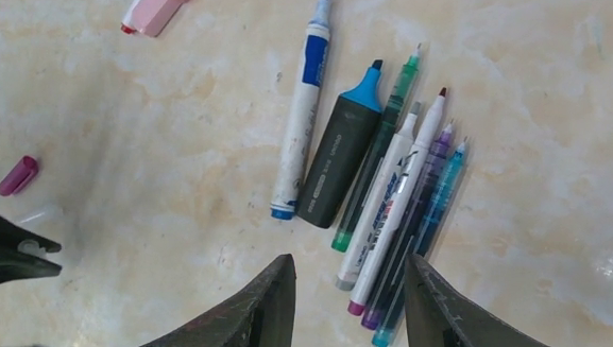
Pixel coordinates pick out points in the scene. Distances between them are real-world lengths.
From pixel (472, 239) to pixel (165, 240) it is 20.9 cm.
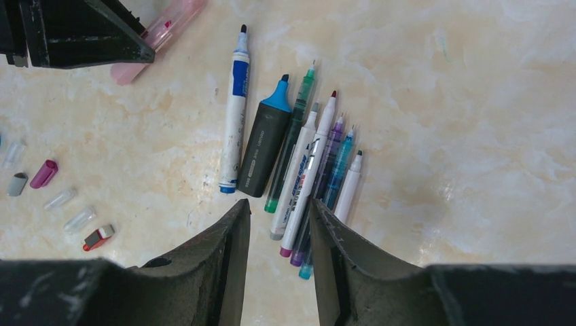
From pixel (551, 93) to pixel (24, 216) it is 53.4 cm.
